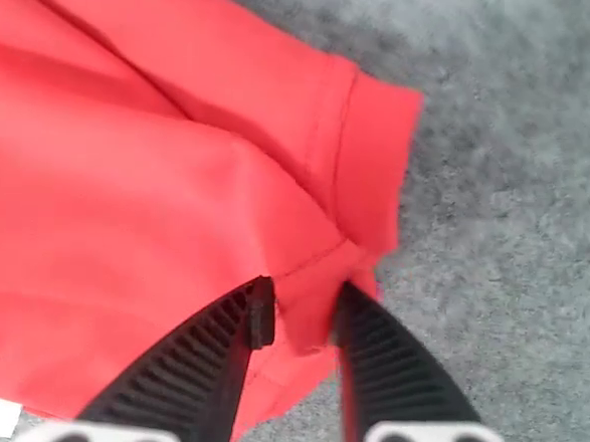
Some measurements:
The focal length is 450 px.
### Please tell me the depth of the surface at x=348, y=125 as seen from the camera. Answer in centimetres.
12.5 centimetres

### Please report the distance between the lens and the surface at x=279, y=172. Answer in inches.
5.1 inches

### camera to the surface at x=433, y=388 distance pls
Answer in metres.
0.087 metres

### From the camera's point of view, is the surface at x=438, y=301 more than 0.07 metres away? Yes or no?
yes

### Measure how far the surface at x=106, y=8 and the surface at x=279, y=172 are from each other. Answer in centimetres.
6.3 centimetres

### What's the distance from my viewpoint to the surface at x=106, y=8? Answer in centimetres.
12.2 centimetres

